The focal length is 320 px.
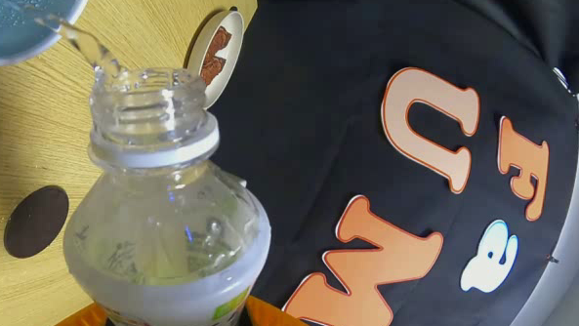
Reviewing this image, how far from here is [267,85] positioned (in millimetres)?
727

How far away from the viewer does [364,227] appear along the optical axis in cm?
69.4

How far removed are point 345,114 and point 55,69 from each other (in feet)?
2.012

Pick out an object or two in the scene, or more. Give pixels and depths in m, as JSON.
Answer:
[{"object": "bottle", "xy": [167, 230], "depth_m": 0.076}]

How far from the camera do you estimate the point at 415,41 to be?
2.622 feet

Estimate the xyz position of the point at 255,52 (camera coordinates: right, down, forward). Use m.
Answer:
(-0.069, -0.309, 0.741)

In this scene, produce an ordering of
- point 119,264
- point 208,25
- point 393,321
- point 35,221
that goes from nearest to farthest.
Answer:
point 119,264, point 35,221, point 208,25, point 393,321

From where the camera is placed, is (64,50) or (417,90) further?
(417,90)

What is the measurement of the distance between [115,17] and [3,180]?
0.234 meters

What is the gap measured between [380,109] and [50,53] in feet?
2.256

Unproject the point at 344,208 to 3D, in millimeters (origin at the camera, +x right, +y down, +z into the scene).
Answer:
(124, 111, 696)

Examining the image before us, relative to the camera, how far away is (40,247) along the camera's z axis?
298 mm

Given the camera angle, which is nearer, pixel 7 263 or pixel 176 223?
pixel 176 223

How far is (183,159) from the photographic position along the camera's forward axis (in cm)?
7.3

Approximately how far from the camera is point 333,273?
0.669 metres

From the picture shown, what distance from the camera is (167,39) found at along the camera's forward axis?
416 millimetres

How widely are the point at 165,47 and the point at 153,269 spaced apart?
1.442 feet

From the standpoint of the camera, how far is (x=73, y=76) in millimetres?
258
